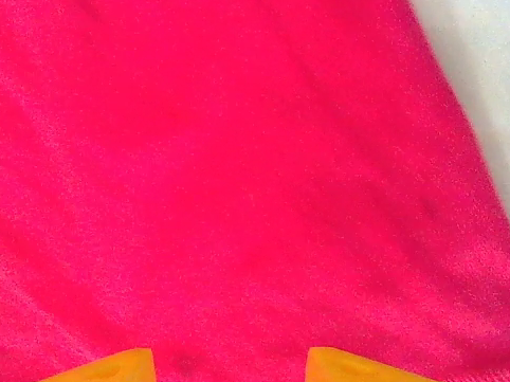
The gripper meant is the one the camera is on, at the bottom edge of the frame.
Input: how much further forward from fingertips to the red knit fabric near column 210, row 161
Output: Approximately 6.3 cm.
